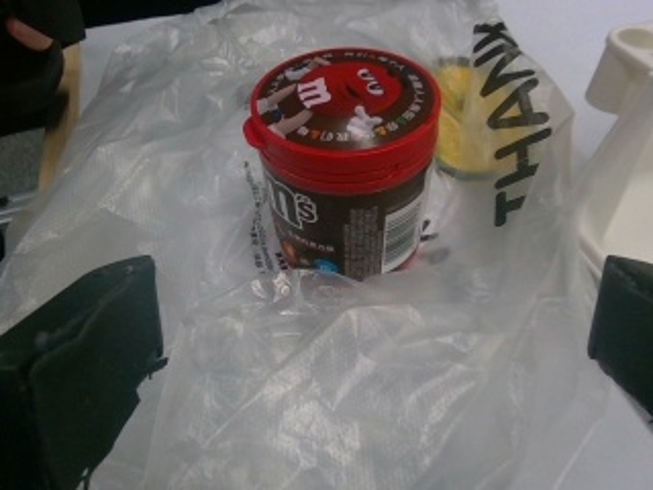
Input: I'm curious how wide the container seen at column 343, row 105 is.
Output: 6.0 cm
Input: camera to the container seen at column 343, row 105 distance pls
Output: 13.9 cm
